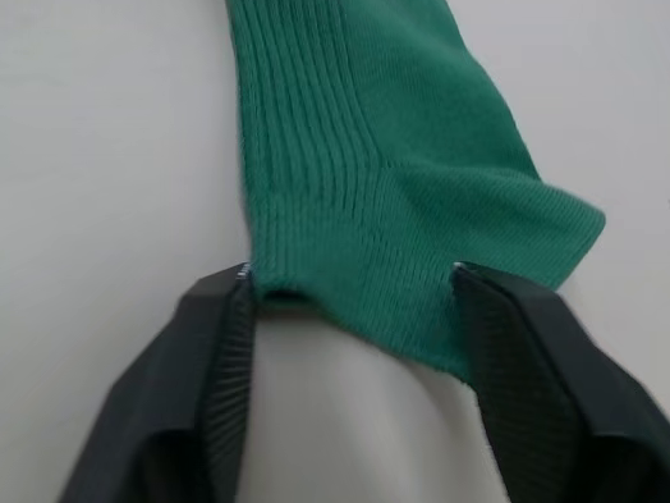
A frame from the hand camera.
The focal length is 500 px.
Question: Given pixel (468,105) and pixel (388,475), return the one closer to the camera.
a) pixel (468,105)
b) pixel (388,475)
Answer: b

Question: At what distance from the camera does pixel (523,246) appear?
a) 7.0 cm
b) 11.9 cm
c) 4.1 cm
Answer: b

Question: Depth estimate for pixel (260,127), please.
a) 5.1 cm
b) 10.6 cm
Answer: b

